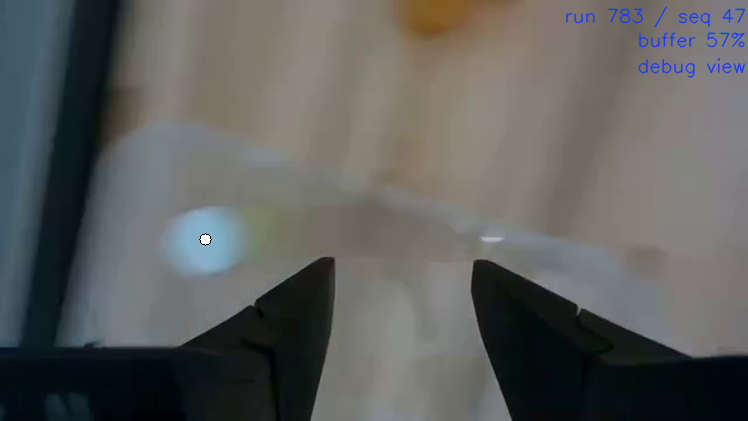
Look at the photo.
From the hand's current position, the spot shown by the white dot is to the left.
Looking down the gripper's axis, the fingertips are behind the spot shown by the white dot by 9.7 cm.
